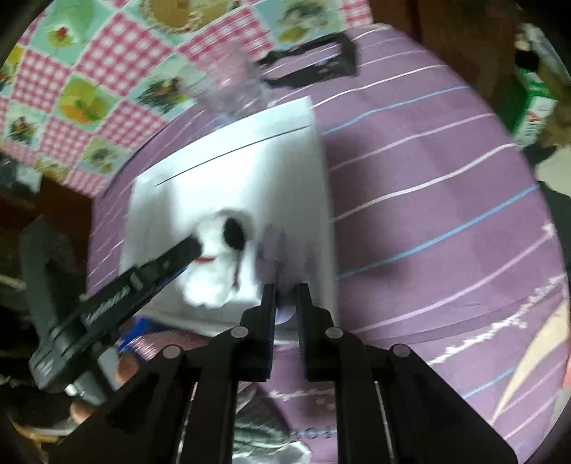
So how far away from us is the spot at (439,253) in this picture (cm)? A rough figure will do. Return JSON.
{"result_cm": 13}

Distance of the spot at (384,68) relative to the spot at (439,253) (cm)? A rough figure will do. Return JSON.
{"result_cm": 21}

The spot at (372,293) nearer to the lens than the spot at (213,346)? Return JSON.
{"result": false}

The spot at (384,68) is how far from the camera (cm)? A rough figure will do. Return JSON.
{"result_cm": 18}

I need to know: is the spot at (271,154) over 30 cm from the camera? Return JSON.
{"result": false}

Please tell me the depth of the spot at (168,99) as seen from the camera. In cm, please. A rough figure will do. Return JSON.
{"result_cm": 30}

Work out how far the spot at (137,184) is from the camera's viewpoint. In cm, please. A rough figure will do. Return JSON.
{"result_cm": 27}

